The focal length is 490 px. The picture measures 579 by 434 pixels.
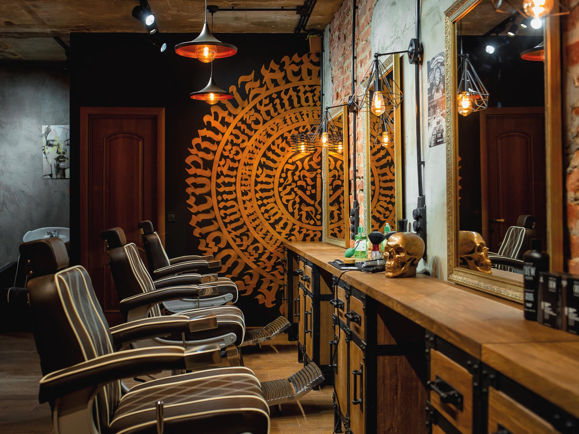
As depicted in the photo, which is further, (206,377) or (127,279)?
(127,279)

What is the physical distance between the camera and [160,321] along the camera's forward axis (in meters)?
2.04

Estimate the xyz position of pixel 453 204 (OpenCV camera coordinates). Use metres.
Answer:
(0.74, -0.06, 2.22)

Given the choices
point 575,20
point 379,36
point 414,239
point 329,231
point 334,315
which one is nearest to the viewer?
point 575,20

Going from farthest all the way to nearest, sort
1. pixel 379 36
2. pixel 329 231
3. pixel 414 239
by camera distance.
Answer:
pixel 329 231 → pixel 379 36 → pixel 414 239

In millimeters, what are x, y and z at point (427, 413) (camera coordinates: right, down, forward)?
(426, 605, 1511)

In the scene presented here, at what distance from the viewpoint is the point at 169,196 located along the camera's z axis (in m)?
5.47

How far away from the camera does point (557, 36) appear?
1500 millimetres

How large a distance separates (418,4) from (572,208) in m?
1.62

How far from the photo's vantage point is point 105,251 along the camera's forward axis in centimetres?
278

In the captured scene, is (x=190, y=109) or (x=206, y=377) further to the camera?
(x=190, y=109)

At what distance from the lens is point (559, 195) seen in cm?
148

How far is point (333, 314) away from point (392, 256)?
64cm

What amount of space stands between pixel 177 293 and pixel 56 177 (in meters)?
4.99

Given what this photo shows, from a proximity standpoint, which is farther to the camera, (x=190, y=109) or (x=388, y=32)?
(x=190, y=109)

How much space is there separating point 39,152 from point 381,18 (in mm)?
5407

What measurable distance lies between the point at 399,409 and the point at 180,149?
13.3ft

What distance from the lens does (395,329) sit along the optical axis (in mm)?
2147

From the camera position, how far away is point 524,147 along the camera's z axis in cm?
166

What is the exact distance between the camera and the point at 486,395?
1157 millimetres

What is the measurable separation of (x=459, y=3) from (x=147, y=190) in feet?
13.5

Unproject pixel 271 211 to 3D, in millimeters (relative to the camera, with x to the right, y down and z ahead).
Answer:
(-204, -62, 5526)

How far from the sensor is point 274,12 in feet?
16.3
